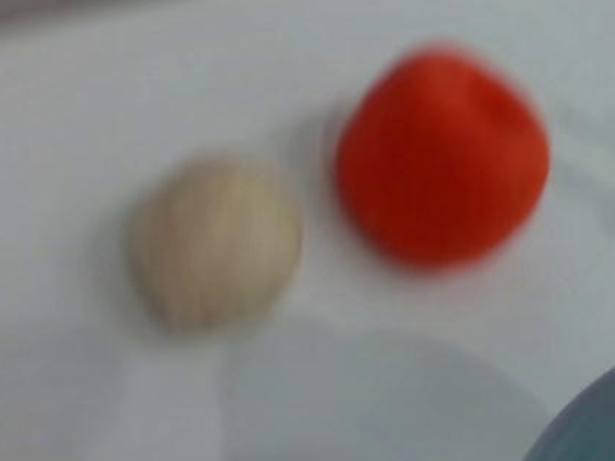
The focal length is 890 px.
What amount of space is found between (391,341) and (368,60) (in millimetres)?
147

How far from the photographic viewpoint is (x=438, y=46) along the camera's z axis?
1.458 feet

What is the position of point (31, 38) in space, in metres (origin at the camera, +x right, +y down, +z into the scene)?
(-0.115, -0.080, 0.368)

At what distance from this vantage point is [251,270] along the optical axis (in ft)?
0.951

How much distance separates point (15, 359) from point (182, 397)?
57 mm

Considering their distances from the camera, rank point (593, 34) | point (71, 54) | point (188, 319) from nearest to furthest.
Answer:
1. point (188, 319)
2. point (71, 54)
3. point (593, 34)

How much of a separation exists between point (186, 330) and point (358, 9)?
0.696 ft

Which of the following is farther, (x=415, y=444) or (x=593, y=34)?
(x=593, y=34)

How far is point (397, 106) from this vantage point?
333mm

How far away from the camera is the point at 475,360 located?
349mm

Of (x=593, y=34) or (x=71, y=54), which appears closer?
(x=71, y=54)

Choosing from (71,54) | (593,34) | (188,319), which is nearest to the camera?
(188,319)

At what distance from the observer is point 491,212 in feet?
1.075

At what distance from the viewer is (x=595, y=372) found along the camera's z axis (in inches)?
14.35

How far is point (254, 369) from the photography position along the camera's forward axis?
12.48 inches

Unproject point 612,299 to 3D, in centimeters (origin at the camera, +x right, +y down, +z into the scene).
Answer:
(12.9, 2.9, 38.9)

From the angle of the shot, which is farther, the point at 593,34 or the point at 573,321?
the point at 593,34

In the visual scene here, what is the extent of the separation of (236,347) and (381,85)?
0.115 metres

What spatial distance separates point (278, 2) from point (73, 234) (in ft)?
0.548

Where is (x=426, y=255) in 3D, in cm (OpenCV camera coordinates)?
(4.5, 0.9, 34.4)

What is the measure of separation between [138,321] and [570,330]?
0.177m

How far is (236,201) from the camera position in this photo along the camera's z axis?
29.6 centimetres

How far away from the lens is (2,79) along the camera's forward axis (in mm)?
351
